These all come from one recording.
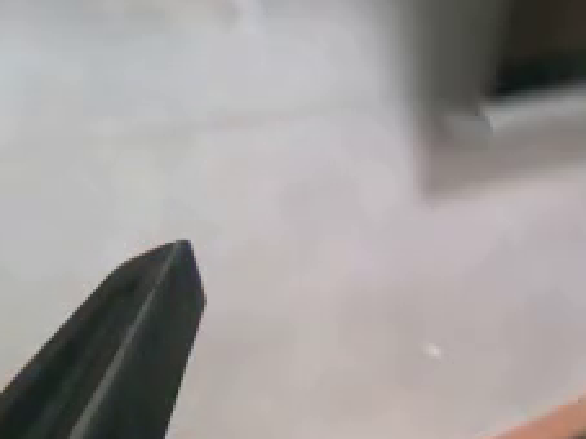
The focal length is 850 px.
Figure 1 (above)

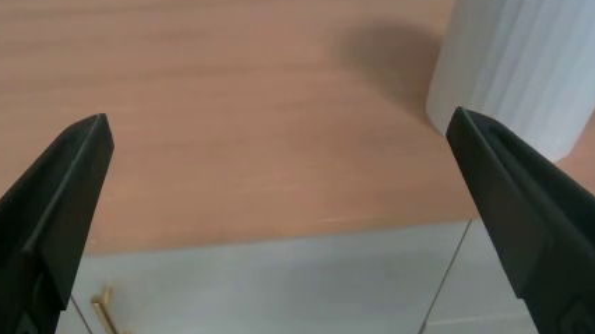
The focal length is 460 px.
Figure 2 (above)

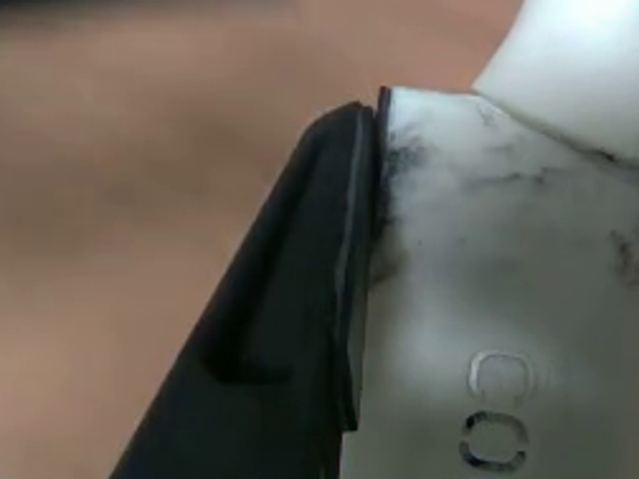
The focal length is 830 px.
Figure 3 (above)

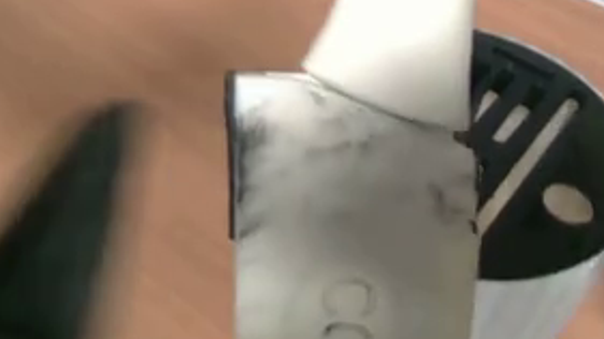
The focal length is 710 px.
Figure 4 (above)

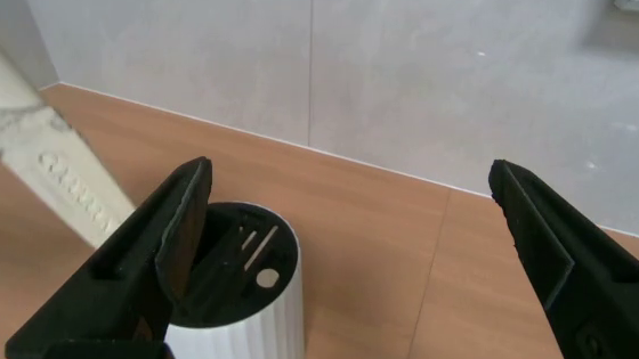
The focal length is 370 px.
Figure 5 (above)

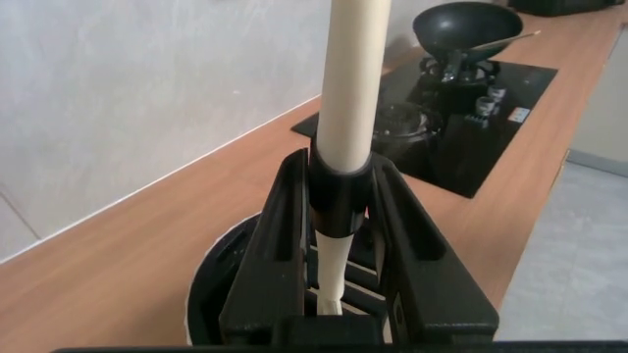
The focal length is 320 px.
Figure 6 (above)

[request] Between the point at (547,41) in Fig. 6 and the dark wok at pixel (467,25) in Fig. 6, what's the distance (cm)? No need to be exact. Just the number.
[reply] 46
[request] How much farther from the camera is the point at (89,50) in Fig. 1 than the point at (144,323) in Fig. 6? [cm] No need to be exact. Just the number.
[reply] 28
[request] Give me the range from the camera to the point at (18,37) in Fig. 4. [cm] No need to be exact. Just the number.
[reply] 62
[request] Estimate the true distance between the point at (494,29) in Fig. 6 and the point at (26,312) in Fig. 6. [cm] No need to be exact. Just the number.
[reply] 124
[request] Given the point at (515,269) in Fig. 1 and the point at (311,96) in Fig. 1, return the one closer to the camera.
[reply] point at (311,96) in Fig. 1
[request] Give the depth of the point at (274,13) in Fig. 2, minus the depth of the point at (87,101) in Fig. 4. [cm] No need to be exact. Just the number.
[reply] 10
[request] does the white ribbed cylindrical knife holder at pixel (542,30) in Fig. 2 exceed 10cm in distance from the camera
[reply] yep
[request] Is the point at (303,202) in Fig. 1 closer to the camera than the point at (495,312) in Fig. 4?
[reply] nope
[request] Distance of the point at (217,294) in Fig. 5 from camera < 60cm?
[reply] yep
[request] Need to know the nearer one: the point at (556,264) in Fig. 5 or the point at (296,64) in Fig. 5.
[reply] point at (556,264) in Fig. 5
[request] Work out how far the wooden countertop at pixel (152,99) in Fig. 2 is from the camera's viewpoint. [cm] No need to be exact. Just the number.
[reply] 50
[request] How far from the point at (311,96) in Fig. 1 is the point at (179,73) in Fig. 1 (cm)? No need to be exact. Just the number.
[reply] 11
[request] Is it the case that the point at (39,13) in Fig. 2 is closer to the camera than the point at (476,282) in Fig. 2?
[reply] nope
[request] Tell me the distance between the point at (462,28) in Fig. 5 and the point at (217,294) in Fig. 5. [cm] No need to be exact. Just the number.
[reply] 50
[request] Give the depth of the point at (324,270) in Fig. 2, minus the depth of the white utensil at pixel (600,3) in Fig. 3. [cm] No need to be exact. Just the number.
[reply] 30
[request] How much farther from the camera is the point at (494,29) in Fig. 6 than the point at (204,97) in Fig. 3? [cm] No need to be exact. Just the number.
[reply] 31
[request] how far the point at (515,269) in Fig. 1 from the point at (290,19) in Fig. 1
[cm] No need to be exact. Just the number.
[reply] 35
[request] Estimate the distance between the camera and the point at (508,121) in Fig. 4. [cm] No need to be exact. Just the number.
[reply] 29
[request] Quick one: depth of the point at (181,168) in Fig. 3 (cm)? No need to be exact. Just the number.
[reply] 60
